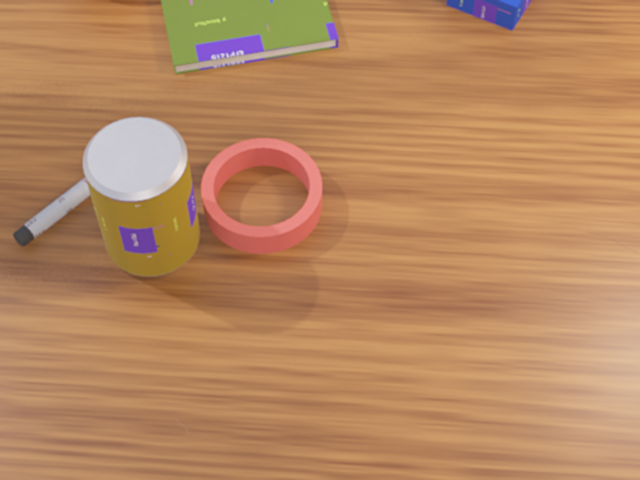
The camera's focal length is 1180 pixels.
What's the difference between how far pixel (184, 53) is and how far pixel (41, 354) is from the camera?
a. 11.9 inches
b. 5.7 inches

b.

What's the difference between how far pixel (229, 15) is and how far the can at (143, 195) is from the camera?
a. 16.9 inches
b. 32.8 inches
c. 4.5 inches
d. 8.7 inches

d.

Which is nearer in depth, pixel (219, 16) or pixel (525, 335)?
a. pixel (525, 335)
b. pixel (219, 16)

a.

